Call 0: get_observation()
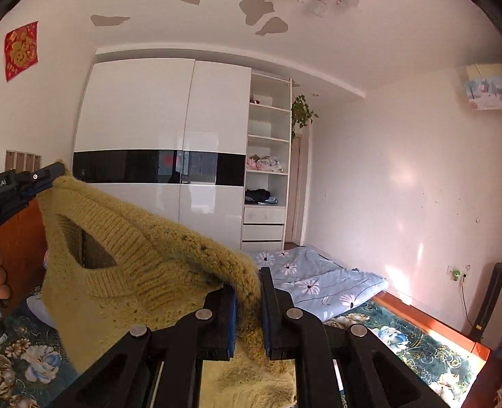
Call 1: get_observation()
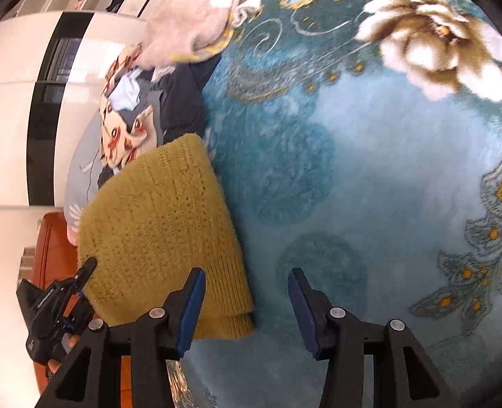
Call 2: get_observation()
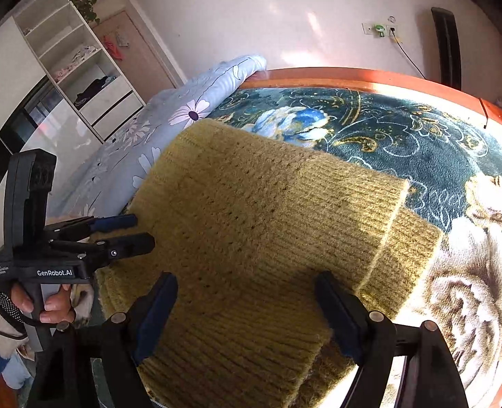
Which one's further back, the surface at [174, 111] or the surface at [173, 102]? The surface at [173, 102]
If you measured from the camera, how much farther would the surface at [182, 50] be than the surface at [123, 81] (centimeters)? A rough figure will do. 94 centimetres
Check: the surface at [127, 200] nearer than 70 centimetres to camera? Yep
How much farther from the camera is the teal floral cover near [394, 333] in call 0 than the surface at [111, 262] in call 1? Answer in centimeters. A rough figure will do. 46 centimetres
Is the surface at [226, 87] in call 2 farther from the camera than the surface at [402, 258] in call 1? Yep
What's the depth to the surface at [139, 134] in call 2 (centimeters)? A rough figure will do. 65 centimetres
